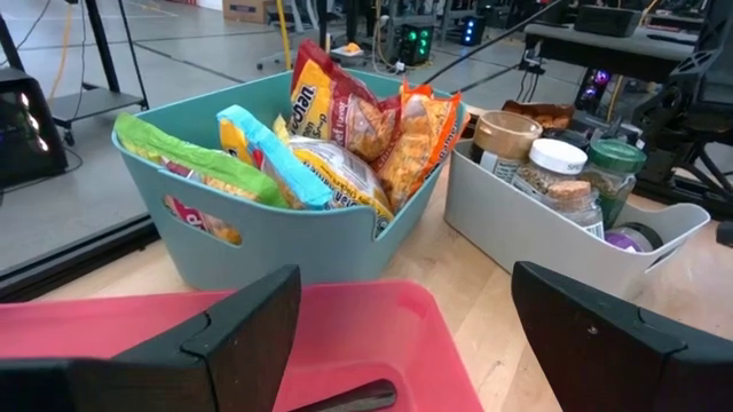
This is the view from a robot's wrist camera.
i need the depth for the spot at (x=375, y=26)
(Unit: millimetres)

4232 mm

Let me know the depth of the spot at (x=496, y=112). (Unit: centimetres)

35.4 cm

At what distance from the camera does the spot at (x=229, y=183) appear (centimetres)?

20.1 cm

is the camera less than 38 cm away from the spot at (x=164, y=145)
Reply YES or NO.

YES

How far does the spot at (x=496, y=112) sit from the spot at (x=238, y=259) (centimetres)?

27.0 cm

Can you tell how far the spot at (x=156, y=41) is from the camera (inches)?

162.1 in

